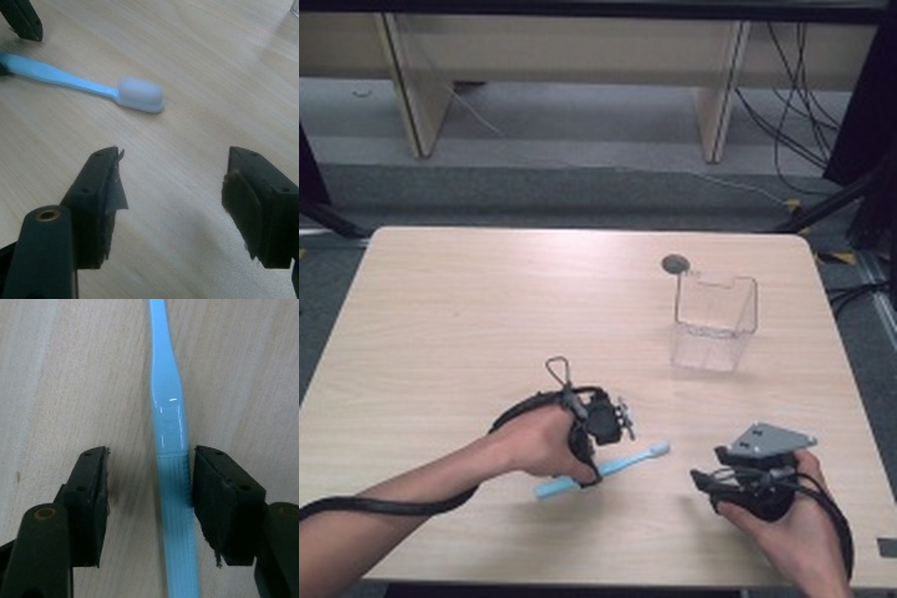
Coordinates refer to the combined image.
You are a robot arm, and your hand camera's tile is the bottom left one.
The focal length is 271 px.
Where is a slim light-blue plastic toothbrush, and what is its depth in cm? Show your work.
Pixel: (167, 411)
Endpoints: (156, 450), (187, 447)
Size in the image = √((187 - 156)² + (450 - 447)²) = 31 px
Actual size ≈ 1.2 cm
Depth = focal length × actual size / size in the image = 271 × 1.2 / 31 = 10.5 cm
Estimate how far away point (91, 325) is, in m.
0.103
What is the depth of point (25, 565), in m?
0.051
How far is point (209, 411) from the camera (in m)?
0.108
